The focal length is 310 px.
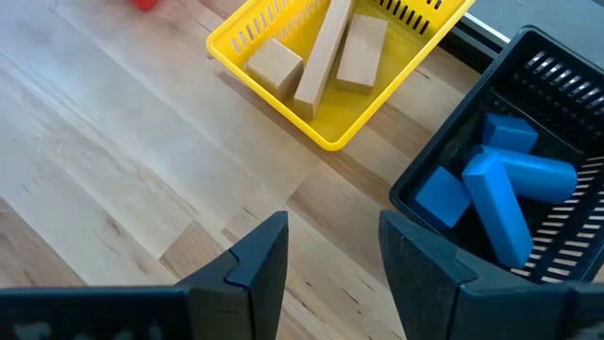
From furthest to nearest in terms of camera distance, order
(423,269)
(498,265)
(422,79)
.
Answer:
(422,79), (498,265), (423,269)

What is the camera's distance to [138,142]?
24.2cm

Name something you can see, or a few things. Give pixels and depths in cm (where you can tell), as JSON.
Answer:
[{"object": "black bin", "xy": [453, 161], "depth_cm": 23.4}, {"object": "yellow bin", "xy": [321, 127]}]

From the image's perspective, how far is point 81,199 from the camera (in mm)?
231

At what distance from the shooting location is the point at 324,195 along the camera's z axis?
0.775 ft

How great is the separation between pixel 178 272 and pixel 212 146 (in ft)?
0.319

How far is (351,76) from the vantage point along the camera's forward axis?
0.234 metres

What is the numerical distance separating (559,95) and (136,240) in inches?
12.80

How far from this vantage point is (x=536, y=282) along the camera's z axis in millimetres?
187

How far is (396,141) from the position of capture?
0.803ft

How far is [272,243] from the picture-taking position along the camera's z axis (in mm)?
78

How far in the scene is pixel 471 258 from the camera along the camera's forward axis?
0.070 metres

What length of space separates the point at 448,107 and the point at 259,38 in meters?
0.159

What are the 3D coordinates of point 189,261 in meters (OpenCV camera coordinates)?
(-0.086, 0.066, 0.223)

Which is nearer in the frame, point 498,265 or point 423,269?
point 423,269

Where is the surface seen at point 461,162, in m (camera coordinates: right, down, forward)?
(0.121, -0.006, 0.235)

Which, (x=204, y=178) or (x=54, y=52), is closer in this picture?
(x=204, y=178)

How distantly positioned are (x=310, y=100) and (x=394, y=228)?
0.142 metres
